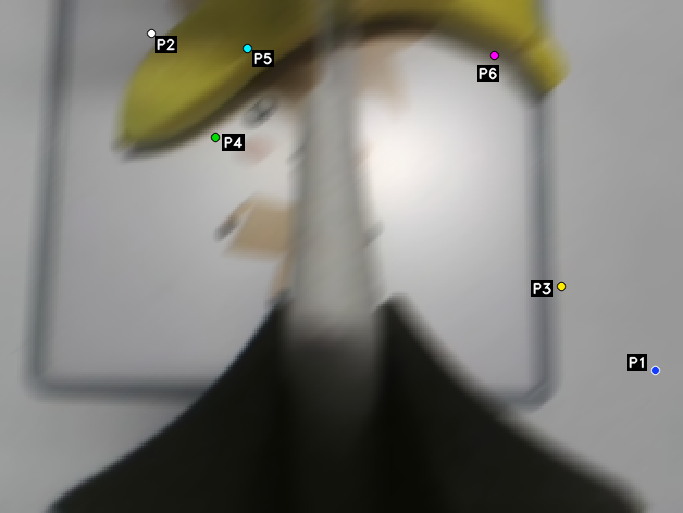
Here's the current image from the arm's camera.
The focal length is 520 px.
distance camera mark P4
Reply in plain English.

Estimated at 0.233 m.

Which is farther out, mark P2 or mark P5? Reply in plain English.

The farther one is mark P2.

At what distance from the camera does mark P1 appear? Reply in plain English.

Mark P1 sits about 0.225 m away.

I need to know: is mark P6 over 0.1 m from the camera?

Yes

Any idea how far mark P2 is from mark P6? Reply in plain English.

Around 0.154 m.

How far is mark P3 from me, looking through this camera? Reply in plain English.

That's 0.228 m.

